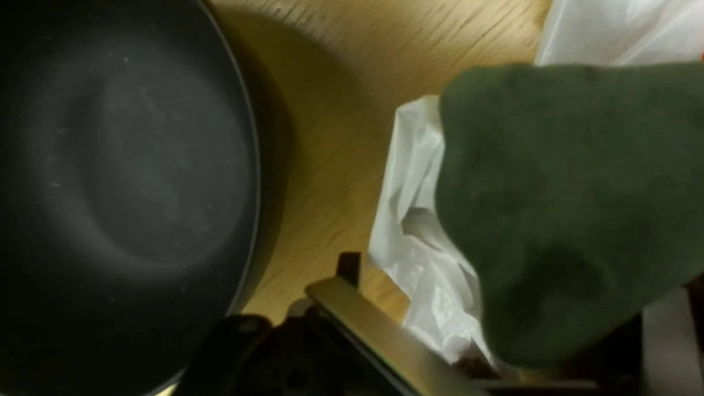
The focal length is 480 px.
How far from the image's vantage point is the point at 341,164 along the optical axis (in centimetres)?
20.7

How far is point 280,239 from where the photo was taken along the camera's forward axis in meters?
0.220

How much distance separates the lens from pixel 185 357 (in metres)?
0.099

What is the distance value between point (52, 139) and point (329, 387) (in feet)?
0.697

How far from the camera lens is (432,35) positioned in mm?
190

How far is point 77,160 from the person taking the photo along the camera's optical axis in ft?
0.801

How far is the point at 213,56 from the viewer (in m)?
0.209

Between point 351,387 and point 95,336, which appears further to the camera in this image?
point 95,336

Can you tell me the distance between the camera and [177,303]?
0.743 feet

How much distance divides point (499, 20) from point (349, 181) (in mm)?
87

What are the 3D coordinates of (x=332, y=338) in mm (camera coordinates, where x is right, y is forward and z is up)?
(-4, 104, -30)

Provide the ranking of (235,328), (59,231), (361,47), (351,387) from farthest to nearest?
(59,231)
(361,47)
(235,328)
(351,387)

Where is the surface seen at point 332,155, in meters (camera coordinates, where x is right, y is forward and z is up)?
(-0.008, 0.208, 0.018)

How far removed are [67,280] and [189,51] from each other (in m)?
0.124

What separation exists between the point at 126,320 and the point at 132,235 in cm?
4.1

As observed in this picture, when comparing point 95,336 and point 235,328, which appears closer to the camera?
point 235,328

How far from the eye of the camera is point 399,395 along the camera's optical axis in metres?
0.080

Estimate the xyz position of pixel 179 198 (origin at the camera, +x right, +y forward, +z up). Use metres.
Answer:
(-0.081, 0.232, -0.001)

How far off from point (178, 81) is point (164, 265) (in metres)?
0.087

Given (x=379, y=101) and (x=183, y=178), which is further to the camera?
(x=183, y=178)

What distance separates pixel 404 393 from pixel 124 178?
0.666 ft

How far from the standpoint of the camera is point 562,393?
90 millimetres

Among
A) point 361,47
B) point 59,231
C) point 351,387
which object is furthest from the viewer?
point 59,231
